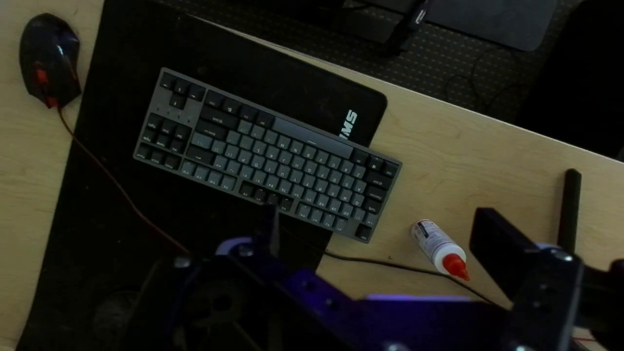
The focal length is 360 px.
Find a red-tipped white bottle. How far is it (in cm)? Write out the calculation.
Pixel: (445, 252)
Opposite edges: (431, 262), (452, 241)
Span in the image = √((452 - 431)² + (262 - 241)²) = 30 px
Actual span ≈ 3.8 cm
Depth = focal length × actual span / span in the image = 360 × 3.8 / 30 = 45.6 cm
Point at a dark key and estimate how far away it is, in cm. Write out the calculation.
Pixel: (208, 128)
Opposite edges: (197, 124), (225, 135)
Span in the image = √((225 - 197)² + (135 - 124)²) = 30 px
Actual span ≈ 4.1 cm
Depth = focal length × actual span / span in the image = 360 × 4.1 / 30 = 49.2 cm
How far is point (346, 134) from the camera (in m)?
0.516
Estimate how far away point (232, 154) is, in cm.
49.4
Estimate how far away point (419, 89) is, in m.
1.277
